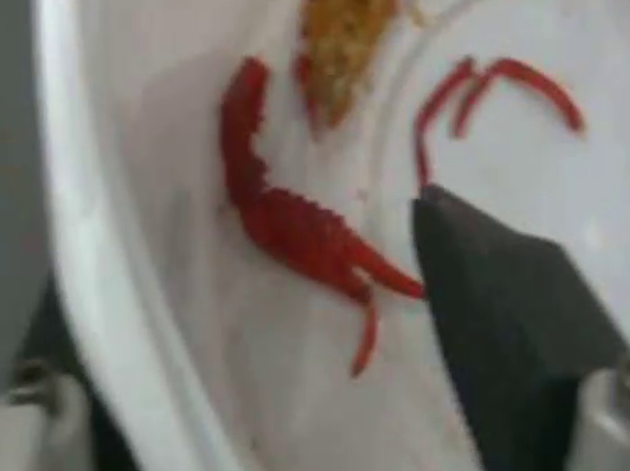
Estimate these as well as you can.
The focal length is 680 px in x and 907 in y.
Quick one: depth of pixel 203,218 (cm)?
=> Depth: 13.6 cm.
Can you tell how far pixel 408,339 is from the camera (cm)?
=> About 14.2 cm.
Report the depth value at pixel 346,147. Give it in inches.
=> 5.8 in, roughly.
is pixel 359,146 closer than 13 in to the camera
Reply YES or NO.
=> YES.
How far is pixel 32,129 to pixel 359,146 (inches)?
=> Straight line: 2.8 in.
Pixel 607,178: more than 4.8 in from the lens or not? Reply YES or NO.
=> YES.
